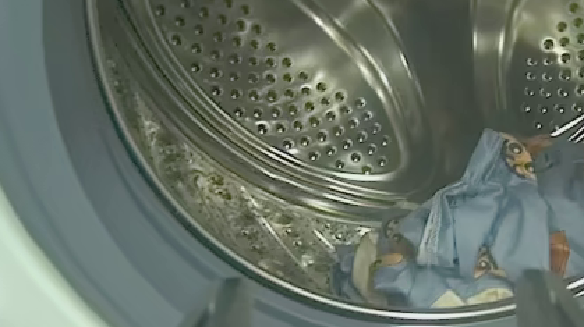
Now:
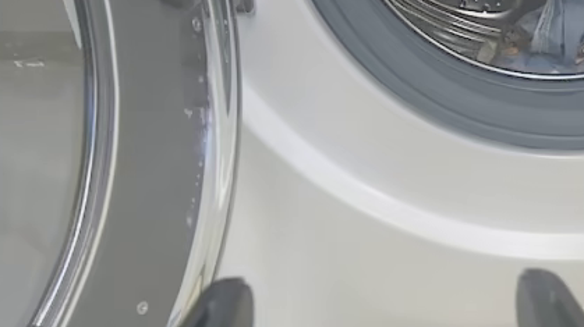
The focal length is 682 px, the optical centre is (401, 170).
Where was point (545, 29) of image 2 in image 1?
[433, 244]
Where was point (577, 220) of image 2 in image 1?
out of view
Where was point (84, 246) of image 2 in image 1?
out of view
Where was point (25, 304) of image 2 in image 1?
out of view
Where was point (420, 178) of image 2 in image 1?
out of view
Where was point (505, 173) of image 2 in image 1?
out of view
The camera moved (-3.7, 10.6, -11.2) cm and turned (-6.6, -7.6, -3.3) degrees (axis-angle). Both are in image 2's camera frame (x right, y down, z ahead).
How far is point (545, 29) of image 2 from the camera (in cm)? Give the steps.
In image 1: (433, 244)
Lens distortion: small
Corrected for the turn = (433, 244) rotated by (6.6, 7.6, 3.3) degrees = (522, 170)
Parallax in y = 170 - 29 = 141 px
Pixels from centre = 170 - 170 = 0 px
Depth = (focal length * move down - pixels from centre * move ahead) / parallax = (682 * 10.6 - 0 * (-11.2)) / 141 = (7229.2 - 0) / 141 = 7229.2 / 141 = 51.3 cm
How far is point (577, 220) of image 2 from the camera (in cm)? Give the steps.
In image 1: out of view, so can't triangulate
Estimated depth: about 44.7 cm
